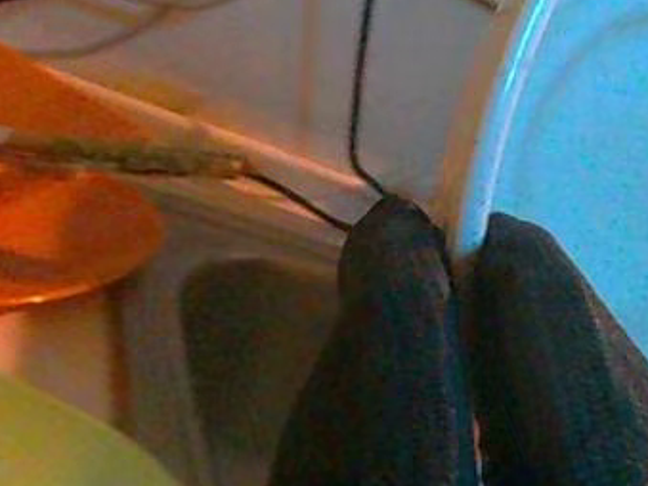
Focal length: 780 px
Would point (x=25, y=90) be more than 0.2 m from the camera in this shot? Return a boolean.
True
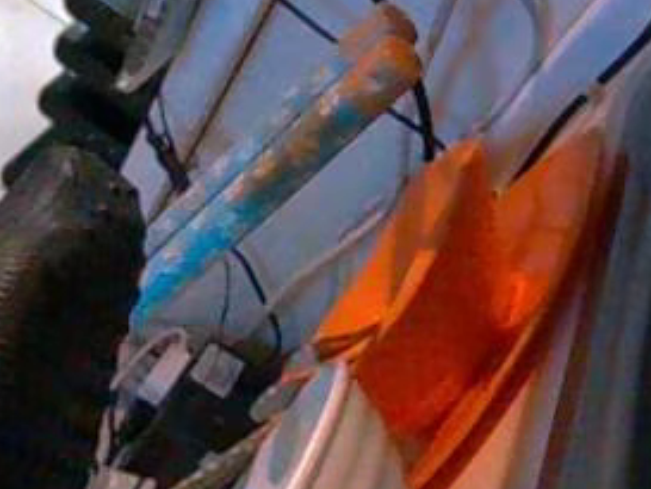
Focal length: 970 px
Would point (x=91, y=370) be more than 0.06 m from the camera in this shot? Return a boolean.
True
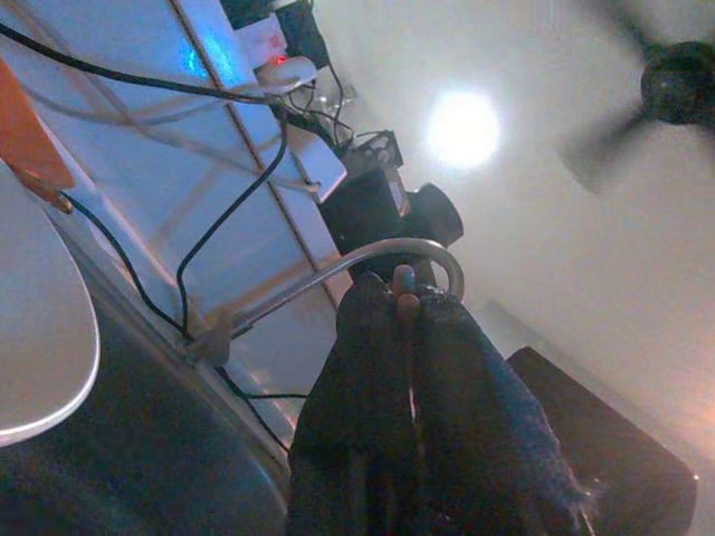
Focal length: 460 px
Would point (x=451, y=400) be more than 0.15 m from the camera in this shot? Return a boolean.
False
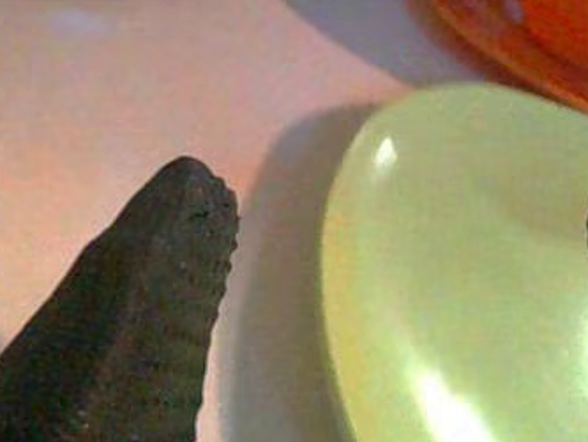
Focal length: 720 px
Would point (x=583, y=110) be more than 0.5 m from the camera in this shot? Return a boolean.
False
